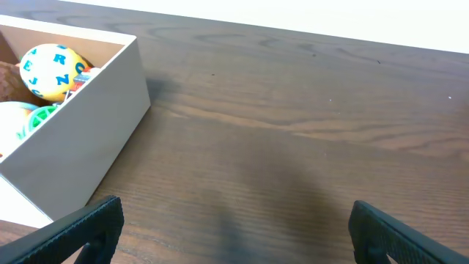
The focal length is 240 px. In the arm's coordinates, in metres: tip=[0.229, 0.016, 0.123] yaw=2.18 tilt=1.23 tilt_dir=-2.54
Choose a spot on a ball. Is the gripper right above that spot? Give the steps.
Ball: at (45, 62)
Spot straight below the gripper: below the image
Gap right in the image ≈ -0.200 m
Gap up in the image ≈ 0.185 m
Image right, in the arm's axes = (cos(yaw), sin(yaw)) = (cos(2.18), sin(2.18)) = (-0.572, 0.820)
Image up, in the arm's axes = (-sin(yaw), cos(yaw)) = (-0.820, -0.572)
Move = gap right * image right + gap up * image up = -0.200 * (-0.572, 0.820) + 0.185 * (-0.820, -0.572) = (-0.037, -0.270) m
Goal = tip + move = (0.229, 0.016) + (-0.037, -0.270) = (0.192, -0.254) m
Length of the move = sqrt((-0.037)^2 + (-0.270)^2) = 0.273 m
Lined up (within 0.02 m)? 0.273 >= 0.02, so no
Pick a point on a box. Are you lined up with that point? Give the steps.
Box: at (80, 125)
Spot straight below the gripper: below the image
Gap right in the image ≈ -0.130 m
Gap up in the image ≈ 0.104 m
Image right, in the arm's axes = (cos(yaw), sin(yaw)) = (cos(2.18), sin(2.18)) = (-0.572, 0.820)
Image up, in the arm's axes = (-sin(yaw), cos(yaw)) = (-0.820, -0.572)
Move = gap right * image right + gap up * image up = -0.130 * (-0.572, 0.820) + 0.104 * (-0.820, -0.572) = (-0.011, -0.166) m
Goal = tip + move = (0.229, 0.016) + (-0.011, -0.166) = (0.218, -0.150) m
Length of the move = sqrt((-0.011)^2 + (-0.166)^2) = 0.166 m
Lined up (within 0.02 m)? 0.166 >= 0.02, so no
